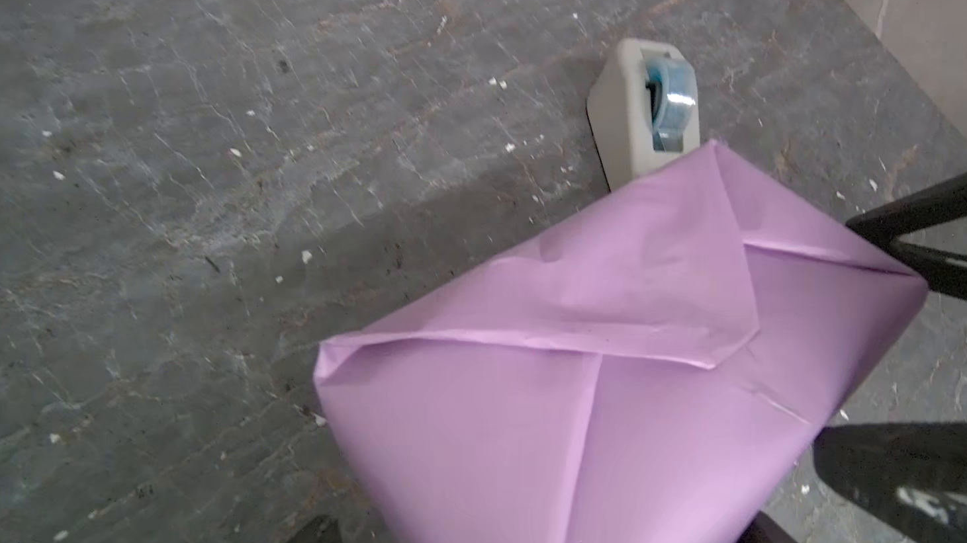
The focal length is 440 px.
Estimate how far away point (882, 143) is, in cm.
41.2
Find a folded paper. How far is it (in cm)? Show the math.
Pixel: (590, 410)
Opposite edges: (480, 265), (754, 517)
Apparent span = sqrt((754 - 480)**2 + (517 - 265)**2) = 372 px
Real span ~ 7.4 cm
Depth = focal length * real span / apparent span = 440 * 7.4 / 372 = 8.8 cm
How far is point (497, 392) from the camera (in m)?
0.087
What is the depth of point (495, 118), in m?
0.295
